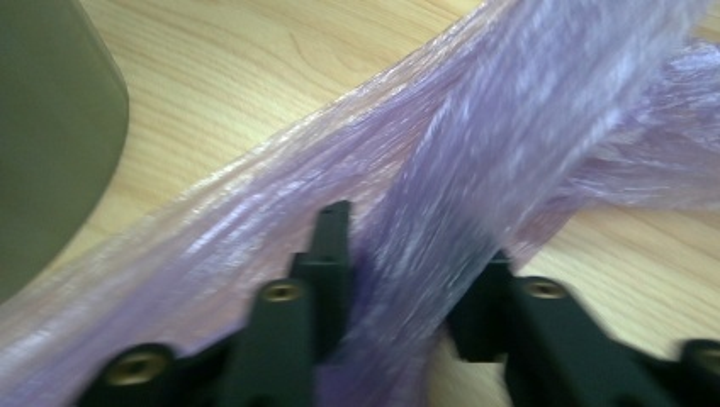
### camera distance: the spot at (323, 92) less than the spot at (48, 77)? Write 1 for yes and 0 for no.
0

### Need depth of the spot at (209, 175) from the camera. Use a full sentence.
In this image, the depth of the spot at (209, 175) is roughly 0.117 m.

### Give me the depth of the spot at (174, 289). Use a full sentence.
In this image, the depth of the spot at (174, 289) is roughly 0.088 m.

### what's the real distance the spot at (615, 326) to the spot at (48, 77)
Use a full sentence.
The distance from the spot at (615, 326) to the spot at (48, 77) is 0.173 m.

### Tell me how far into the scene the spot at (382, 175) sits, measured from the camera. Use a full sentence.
The distance from the camera to the spot at (382, 175) is 0.104 m.

